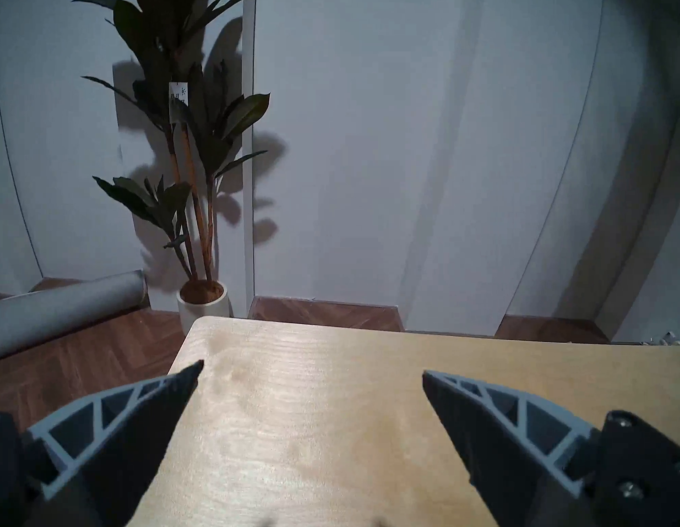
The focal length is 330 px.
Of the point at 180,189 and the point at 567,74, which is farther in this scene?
the point at 567,74

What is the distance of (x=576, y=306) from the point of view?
1865 millimetres

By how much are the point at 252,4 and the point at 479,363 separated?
4.458ft

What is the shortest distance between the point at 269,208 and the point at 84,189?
917 millimetres

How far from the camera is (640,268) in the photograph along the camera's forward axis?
1.604m

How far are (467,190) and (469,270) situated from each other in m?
0.379

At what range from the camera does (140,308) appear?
1554 mm

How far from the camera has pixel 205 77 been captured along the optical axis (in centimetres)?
106.9

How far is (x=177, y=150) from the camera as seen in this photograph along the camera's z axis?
3.734 ft

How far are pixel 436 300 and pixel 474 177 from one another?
59.5cm

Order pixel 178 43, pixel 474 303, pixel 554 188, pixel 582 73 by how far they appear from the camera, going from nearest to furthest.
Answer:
1. pixel 178 43
2. pixel 582 73
3. pixel 554 188
4. pixel 474 303

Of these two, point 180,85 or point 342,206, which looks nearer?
point 180,85

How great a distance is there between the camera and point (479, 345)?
47.7 cm

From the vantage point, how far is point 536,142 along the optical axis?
125.4cm

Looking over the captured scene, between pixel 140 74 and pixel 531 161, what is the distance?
1510 mm

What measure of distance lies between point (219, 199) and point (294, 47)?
2.182 ft

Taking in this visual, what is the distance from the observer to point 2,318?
1.102 m

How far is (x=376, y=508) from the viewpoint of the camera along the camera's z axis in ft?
0.877

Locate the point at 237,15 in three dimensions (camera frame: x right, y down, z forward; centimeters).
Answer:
(-33.0, -82.9, 100.7)

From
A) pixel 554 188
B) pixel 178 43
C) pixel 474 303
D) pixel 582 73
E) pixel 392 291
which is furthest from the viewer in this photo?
pixel 392 291

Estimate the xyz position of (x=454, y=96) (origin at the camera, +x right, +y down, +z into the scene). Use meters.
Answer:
(0.451, -0.657, 1.278)

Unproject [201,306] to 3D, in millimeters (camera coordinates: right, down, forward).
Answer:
(-563, 170, 1295)

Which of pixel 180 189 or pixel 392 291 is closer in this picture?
pixel 180 189
